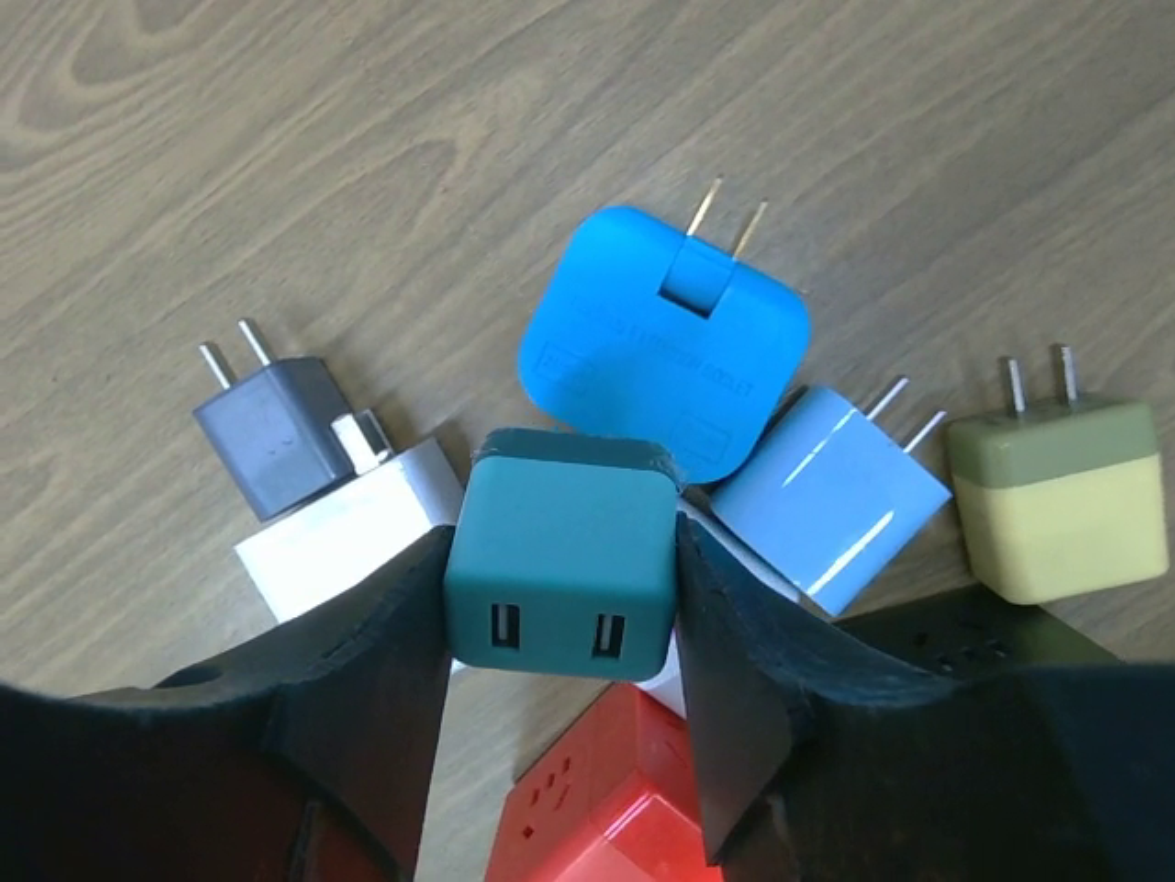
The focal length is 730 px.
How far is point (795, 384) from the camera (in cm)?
19.7
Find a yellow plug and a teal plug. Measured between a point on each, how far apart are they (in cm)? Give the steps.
Yellow plug: pixel (1058, 478), depth ≈ 17.3 cm
Teal plug: pixel (560, 579), depth ≈ 12.2 cm
Offset in the image plane ≈ 11.8 cm
Depth offset = 17.3 − 12.2 = 5.1 cm
Straight-line distance = √(offset in the image plane² + depth offset²) = √(11.8² + 5.1²) = 12.9 cm
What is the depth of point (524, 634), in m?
0.13
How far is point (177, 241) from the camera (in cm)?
19.9
